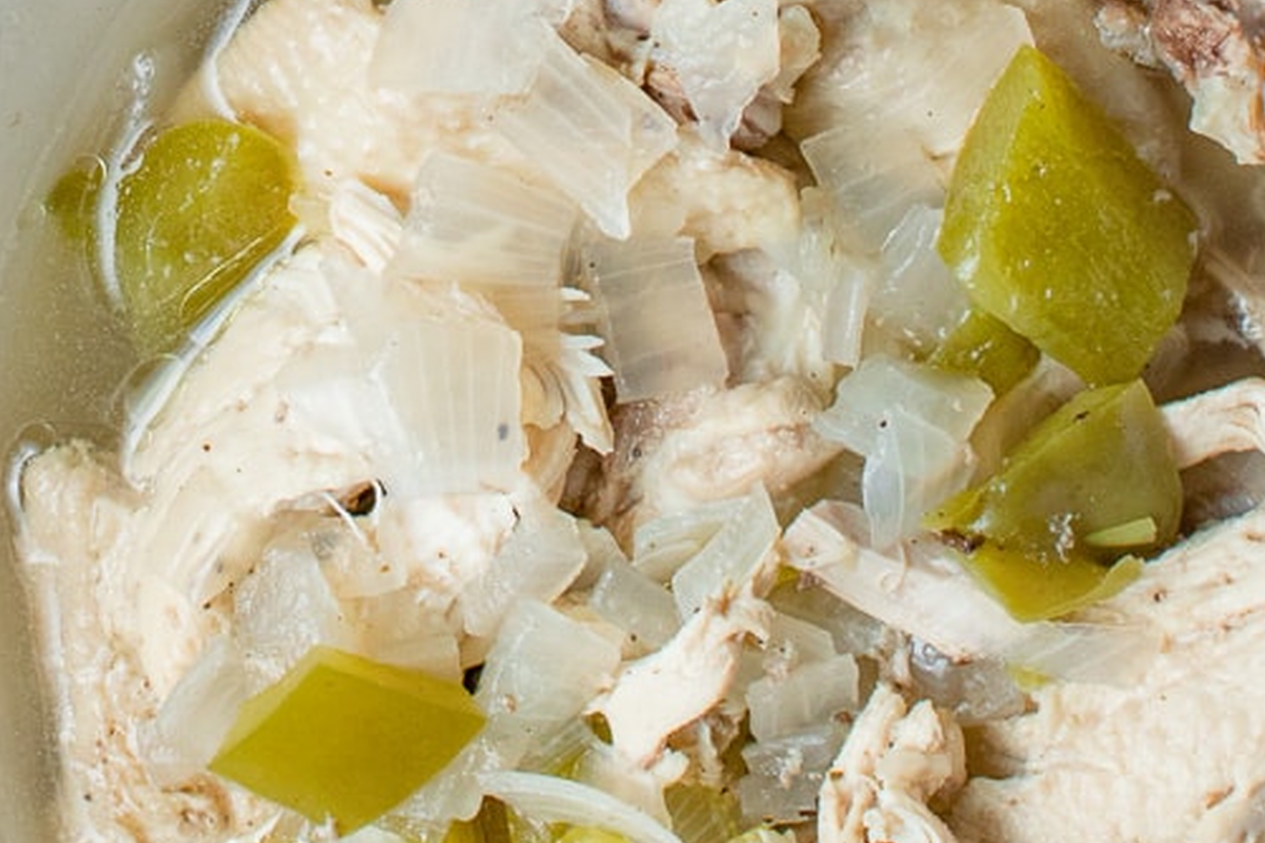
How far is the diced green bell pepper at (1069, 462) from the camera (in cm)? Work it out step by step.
Opposite edges: (972, 507), (1180, 507)
True size ≈ 2.2 cm
Apparent size = 1180 − 972 = 208 px
Focal length ≈ 7880 px
Distance from the camera = focal length × true size / apparent size = 7880 × 2.2 / 208 = 83.3 cm
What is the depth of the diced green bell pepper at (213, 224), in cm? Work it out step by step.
Opposite edges: (289, 153), (122, 320)
True size ≈ 2.6 cm
Apparent size = √((289 − 122)² + (320 − 153)²) = 236 px
Distance from the camera = focal length × true size / apparent size = 7880 × 2.6 / 236 = 86.8 cm
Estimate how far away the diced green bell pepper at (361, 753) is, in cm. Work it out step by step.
Opposite edges: (210, 765), (481, 724)
True size ≈ 2.9 cm
Apparent size = √((481 − 210)² + (765 − 724)²) = 274 px
Distance from the camera = focal length × true size / apparent size = 7880 × 2.9 / 274 = 83.4 cm
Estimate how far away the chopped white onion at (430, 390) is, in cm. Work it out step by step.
Opposite edges: (412, 282), (412, 500)
True size ≈ 2.3 cm
Apparent size = 500 − 282 = 218 px
Distance from the camera = focal length × true size / apparent size = 7880 × 2.3 / 218 = 83.1 cm
